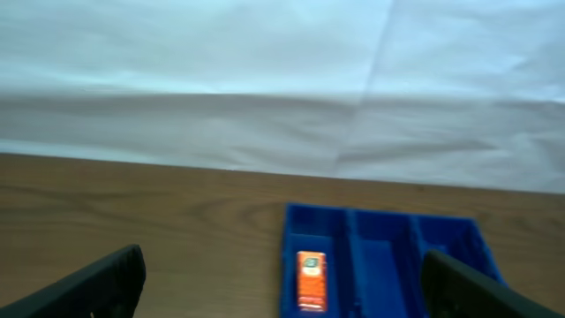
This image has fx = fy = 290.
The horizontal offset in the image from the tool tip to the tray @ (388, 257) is 169 mm right.
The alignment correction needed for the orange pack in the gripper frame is 32 mm right and 252 mm down.
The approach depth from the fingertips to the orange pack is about 210 mm.
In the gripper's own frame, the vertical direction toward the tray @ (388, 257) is down.
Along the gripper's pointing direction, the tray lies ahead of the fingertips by 294 mm.
